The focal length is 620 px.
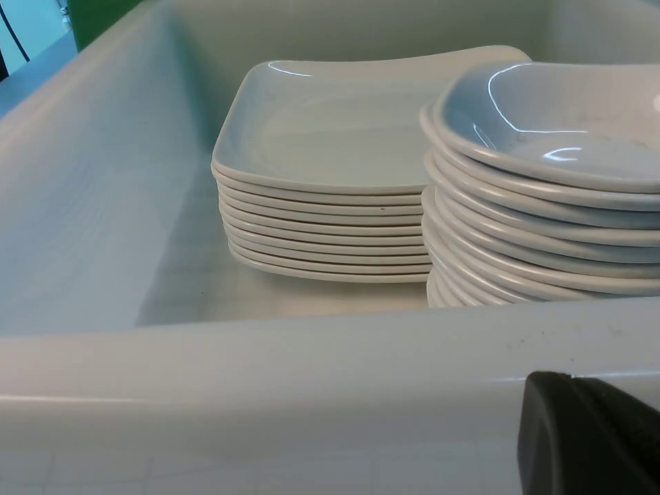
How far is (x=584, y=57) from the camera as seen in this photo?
50.1cm

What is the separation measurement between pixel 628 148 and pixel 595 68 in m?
0.044

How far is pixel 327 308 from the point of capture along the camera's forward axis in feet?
1.275

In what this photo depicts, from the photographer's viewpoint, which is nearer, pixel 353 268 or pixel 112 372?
pixel 112 372

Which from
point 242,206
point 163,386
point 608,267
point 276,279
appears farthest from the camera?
point 276,279

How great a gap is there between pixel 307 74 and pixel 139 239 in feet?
0.675

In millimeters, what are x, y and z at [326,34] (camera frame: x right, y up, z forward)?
(-3, 197, 578)

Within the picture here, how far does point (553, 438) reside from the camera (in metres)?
0.091

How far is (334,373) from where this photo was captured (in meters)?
0.135

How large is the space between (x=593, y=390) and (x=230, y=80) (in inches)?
21.30

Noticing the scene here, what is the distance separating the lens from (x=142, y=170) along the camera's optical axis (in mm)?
461

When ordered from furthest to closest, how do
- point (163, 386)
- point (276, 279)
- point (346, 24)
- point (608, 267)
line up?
1. point (346, 24)
2. point (276, 279)
3. point (608, 267)
4. point (163, 386)

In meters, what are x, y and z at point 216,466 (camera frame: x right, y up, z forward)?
(-0.027, -0.052, 0.147)

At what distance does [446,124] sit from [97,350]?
0.154m

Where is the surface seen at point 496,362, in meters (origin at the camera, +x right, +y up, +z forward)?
(0.037, -0.026, 0.138)

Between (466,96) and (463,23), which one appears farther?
(463,23)

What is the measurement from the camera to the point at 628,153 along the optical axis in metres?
0.259

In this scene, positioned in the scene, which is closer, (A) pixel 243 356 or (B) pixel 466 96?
(A) pixel 243 356

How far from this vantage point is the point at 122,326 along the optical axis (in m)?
0.380

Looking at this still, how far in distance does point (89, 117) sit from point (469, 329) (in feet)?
1.021

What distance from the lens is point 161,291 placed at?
418 millimetres

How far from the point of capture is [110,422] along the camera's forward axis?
0.442 feet
